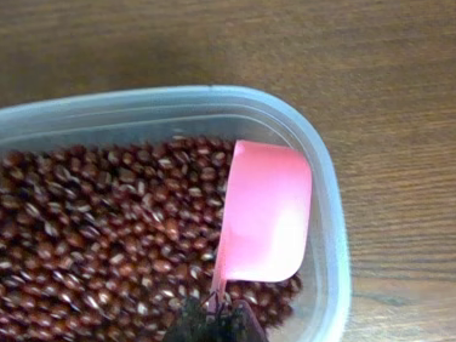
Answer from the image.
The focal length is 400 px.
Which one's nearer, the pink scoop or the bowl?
The pink scoop
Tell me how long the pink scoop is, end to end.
4.1 cm
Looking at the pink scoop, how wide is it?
2.4 cm
